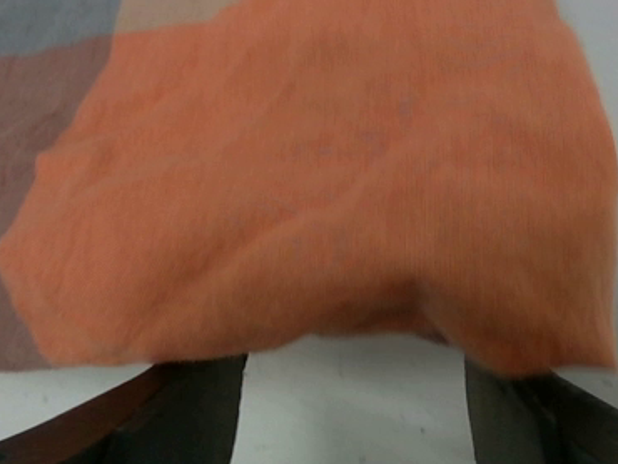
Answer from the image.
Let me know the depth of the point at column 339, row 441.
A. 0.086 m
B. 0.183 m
B. 0.183 m
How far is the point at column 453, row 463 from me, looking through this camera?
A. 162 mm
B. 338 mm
A. 162 mm
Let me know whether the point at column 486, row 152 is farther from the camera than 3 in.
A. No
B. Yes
B. Yes
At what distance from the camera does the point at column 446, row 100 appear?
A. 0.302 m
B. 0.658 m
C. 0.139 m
C. 0.139 m
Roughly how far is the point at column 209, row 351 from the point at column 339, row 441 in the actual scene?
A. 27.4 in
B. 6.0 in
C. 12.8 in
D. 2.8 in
D. 2.8 in
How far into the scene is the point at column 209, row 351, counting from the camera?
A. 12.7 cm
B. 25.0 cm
A. 12.7 cm
